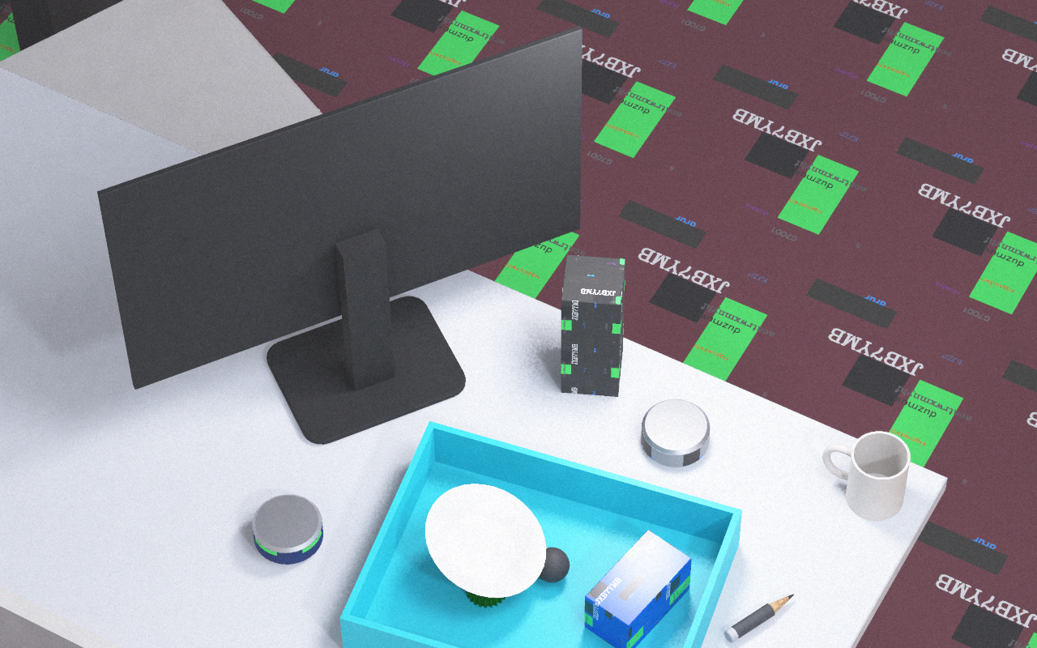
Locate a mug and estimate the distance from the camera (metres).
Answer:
(873,474), 3.800 metres

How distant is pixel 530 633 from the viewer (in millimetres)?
3666

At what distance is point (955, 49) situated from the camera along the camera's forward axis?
511.4 centimetres

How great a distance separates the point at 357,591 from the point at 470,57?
5.506 feet

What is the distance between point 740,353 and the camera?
473.7cm

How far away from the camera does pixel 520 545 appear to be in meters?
3.695

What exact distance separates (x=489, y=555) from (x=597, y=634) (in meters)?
0.160

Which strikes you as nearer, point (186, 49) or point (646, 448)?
point (646, 448)

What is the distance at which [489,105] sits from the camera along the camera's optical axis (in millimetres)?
3608

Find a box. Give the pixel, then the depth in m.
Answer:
(592,325), 3.765 m

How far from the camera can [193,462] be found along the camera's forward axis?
3825mm

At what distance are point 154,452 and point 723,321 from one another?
1227 mm

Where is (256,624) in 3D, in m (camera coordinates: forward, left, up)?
(3.681, 0.314, -0.360)

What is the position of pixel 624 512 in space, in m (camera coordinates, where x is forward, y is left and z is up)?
(3.761, -0.129, -0.230)

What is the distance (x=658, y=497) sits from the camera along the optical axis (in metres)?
3.711

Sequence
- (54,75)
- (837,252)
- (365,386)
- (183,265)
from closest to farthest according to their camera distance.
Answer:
(183,265)
(365,386)
(54,75)
(837,252)

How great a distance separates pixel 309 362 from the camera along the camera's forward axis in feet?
12.810

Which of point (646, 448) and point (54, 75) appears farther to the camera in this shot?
point (54, 75)

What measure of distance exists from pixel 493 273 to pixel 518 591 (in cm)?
125.7
